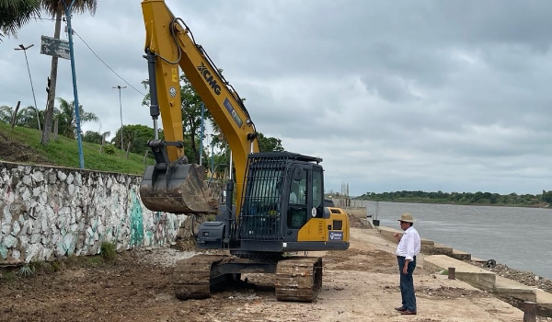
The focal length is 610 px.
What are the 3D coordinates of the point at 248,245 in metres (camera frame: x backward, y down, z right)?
(-11.48, 1.59, -0.51)

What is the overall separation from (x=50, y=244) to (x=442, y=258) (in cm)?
1236

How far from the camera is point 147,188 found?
9.88 meters

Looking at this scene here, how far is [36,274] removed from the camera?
12.1m

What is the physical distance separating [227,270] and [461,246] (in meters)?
33.7

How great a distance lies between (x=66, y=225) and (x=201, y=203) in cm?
499

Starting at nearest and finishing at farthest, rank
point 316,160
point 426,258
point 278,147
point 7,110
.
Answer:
point 316,160 → point 426,258 → point 7,110 → point 278,147

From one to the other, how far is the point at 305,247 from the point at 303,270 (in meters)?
0.68

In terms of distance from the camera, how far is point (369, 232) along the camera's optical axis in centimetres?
4156

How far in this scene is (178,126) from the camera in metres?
10.5

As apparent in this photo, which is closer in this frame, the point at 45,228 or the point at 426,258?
the point at 45,228

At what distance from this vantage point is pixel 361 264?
19.7 metres

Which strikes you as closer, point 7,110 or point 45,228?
point 45,228

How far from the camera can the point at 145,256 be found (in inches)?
670

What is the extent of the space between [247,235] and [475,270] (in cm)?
785

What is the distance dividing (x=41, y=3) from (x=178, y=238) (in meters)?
11.3

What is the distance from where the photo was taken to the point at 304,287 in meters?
10.9

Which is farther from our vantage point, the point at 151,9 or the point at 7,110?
the point at 7,110

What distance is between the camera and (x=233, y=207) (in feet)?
38.7

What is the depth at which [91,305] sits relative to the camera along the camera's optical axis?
33.6 feet

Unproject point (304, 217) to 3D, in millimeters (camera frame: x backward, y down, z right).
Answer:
(-11664, 1086, 556)

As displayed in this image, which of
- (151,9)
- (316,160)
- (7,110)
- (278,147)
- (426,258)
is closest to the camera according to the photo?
(151,9)

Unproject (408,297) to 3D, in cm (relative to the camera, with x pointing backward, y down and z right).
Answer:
(-1050, 236, 228)
